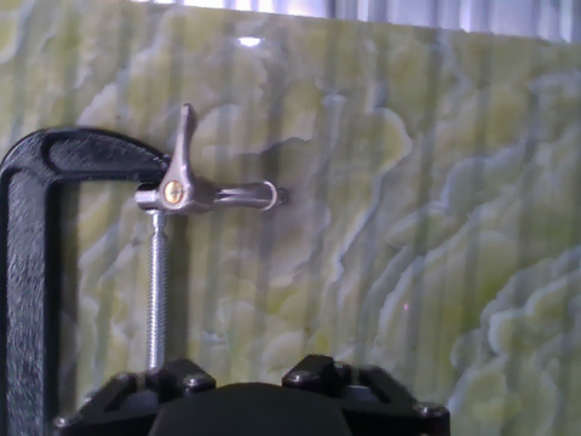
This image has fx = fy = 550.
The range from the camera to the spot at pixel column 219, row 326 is 42.4 centimetres.
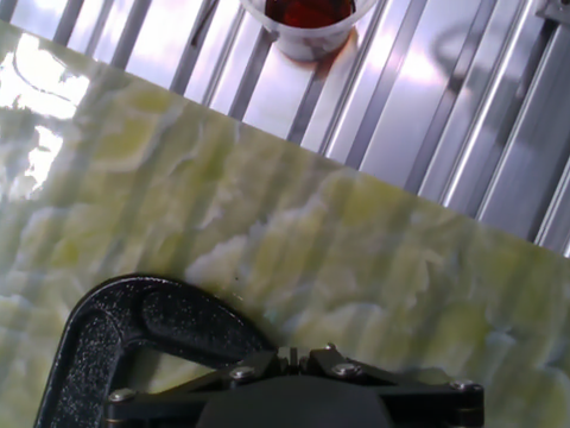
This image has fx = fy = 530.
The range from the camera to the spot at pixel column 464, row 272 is 32.9 centimetres.
